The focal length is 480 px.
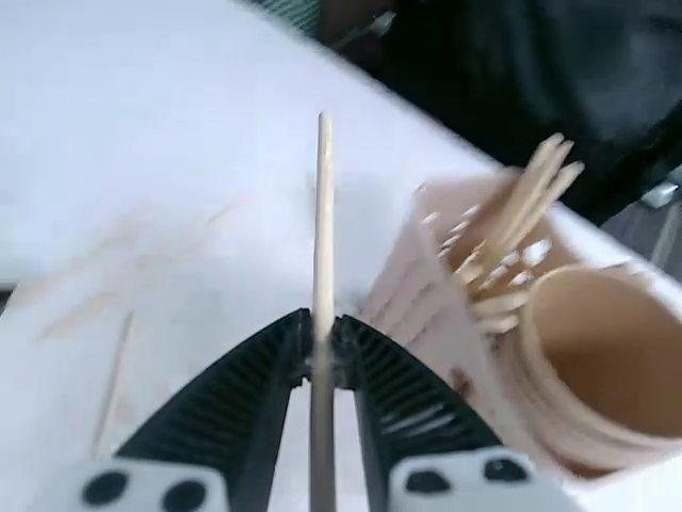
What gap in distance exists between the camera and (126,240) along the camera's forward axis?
36.4 centimetres

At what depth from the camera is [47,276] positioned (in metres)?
0.338

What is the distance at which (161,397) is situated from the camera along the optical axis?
1.027ft

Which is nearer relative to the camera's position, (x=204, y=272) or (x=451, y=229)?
(x=451, y=229)

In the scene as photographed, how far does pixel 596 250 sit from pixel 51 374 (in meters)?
0.451

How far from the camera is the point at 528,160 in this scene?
2.493 ft

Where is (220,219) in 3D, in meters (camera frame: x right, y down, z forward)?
(-0.106, -0.030, 0.390)

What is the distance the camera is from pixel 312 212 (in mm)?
411

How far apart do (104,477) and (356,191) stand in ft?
1.227

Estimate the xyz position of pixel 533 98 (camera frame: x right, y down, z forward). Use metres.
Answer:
(0.256, -0.221, 0.678)

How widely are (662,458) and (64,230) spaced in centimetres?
38.5

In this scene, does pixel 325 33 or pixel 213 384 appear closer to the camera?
pixel 213 384

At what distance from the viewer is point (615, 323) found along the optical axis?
218mm

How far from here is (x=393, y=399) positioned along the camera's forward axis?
9.8cm

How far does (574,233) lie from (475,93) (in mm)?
348

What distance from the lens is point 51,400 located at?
0.981ft

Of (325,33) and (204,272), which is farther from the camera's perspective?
(325,33)

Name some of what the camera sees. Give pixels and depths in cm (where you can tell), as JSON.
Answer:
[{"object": "cups", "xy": [586, 353], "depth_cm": 23.4}, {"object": "basket", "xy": [427, 287], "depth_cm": 24.3}, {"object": "single held chopstick", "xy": [322, 235]}]
